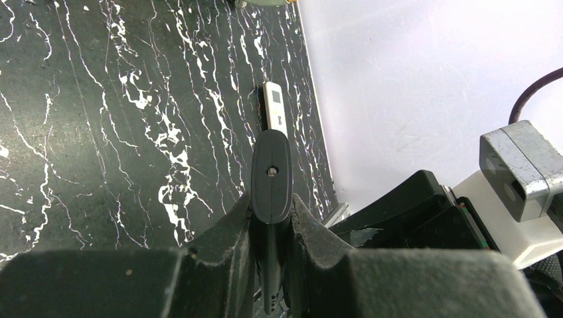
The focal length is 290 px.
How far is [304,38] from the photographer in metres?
0.762

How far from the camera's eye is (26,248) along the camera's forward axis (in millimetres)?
224

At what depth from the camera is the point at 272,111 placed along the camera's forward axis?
0.531 m

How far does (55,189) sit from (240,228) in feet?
0.768

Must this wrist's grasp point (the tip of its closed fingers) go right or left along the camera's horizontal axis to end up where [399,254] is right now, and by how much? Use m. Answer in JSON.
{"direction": "right", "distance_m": 0.017}

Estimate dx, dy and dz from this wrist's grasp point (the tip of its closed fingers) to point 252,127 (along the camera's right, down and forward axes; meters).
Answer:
(-0.040, -0.078, 0.360)

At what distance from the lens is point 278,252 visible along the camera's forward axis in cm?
10.6

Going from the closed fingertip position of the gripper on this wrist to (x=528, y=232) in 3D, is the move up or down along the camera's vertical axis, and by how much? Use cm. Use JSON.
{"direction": "down", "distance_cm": 2.1}

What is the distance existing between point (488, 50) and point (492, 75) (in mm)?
55

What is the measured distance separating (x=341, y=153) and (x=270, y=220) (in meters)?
0.779

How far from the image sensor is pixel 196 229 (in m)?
0.374

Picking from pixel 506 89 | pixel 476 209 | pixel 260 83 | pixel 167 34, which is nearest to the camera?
pixel 476 209

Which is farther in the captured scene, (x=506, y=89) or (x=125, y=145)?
(x=506, y=89)

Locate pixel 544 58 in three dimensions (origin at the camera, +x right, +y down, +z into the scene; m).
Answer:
(0.546, -0.211, 0.578)

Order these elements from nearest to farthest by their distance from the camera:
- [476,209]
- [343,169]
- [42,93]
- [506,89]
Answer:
[476,209], [42,93], [506,89], [343,169]

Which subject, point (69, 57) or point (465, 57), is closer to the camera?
point (69, 57)

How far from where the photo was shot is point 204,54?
42.5 centimetres

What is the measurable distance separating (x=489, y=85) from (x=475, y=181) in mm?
593

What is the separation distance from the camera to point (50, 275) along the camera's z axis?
0.032 m

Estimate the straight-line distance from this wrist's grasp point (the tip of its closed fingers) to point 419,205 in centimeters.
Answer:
11.0

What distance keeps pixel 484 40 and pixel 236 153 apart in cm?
60.1

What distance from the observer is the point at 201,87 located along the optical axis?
16.18 inches

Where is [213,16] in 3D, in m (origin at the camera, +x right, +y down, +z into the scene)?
(-0.100, -0.230, 0.452)

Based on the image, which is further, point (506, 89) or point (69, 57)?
point (506, 89)

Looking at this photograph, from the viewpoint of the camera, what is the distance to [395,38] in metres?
0.710

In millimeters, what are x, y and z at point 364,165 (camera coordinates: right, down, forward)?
(251, 12, 822)

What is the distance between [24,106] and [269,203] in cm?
25.4
